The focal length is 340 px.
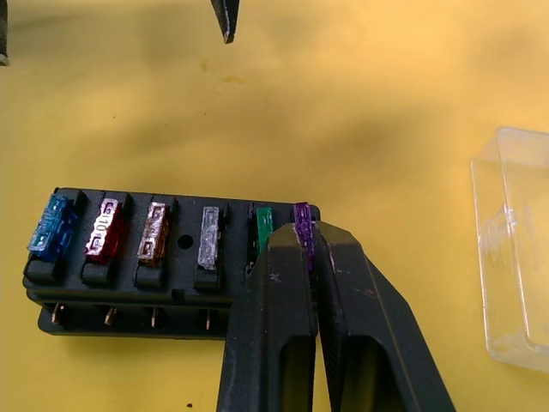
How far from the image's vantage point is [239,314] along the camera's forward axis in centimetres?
6.4

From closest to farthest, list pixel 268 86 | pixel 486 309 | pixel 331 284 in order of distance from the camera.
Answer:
pixel 331 284 < pixel 486 309 < pixel 268 86

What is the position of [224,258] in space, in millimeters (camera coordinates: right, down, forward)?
(-18, 18, 114)

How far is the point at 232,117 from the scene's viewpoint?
175 mm

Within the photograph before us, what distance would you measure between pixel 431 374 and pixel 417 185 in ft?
0.414

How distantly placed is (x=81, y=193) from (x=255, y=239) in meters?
0.065

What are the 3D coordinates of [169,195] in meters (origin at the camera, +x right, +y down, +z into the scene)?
(-0.039, -0.003, 0.123)

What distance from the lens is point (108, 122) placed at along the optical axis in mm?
167

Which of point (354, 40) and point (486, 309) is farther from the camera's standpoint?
point (354, 40)

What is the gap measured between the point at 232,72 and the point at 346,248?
0.475 feet

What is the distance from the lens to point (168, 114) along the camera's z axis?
0.172 meters

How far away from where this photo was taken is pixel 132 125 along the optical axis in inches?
6.56

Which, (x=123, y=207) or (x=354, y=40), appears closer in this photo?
(x=123, y=207)

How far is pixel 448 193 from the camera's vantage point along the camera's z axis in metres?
0.167

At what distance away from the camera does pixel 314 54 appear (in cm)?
20.2

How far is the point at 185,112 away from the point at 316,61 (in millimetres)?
85

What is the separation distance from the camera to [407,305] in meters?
0.066

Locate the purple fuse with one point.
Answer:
(302, 232)
